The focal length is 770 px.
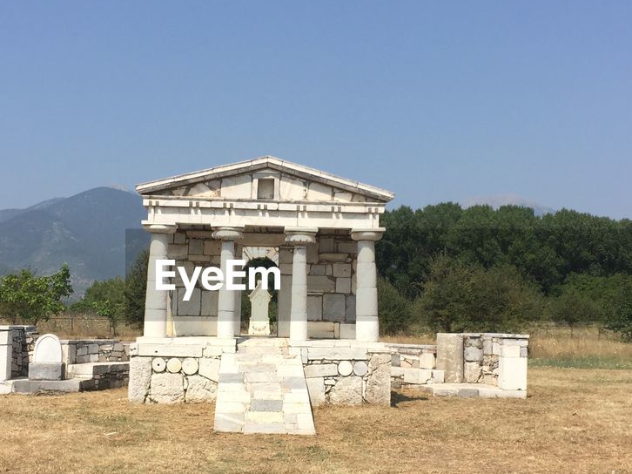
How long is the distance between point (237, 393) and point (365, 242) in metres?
6.28

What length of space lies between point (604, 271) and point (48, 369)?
5713 cm

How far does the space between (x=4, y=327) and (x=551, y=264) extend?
5411 cm

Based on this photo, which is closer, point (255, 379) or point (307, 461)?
point (307, 461)

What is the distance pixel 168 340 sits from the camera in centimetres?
1742

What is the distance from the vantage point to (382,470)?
10134 mm

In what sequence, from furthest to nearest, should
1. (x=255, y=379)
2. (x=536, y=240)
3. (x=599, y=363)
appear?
(x=536, y=240) → (x=599, y=363) → (x=255, y=379)

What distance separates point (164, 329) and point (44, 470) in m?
9.37

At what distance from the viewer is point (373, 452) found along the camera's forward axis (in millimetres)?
11441

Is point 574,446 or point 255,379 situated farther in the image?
point 255,379

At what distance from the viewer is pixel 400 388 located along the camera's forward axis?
21338mm

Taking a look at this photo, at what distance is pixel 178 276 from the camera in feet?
69.0

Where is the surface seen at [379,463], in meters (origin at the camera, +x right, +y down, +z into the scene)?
(0.87, 3.15, 10.57)

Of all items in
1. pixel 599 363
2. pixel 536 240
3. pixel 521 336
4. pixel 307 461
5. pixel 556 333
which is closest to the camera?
pixel 307 461

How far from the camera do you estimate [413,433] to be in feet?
43.8

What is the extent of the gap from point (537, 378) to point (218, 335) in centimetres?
1083

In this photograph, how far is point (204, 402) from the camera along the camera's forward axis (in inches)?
666

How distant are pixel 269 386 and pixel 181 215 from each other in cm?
576

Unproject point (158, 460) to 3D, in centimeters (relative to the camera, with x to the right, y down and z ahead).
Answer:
(-217, 309, 1046)

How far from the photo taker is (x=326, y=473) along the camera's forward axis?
9801 millimetres

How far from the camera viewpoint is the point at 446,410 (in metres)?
16.6

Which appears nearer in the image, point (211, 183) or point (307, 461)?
point (307, 461)

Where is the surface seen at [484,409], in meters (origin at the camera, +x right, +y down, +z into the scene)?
(3.66, 3.75, 16.75)
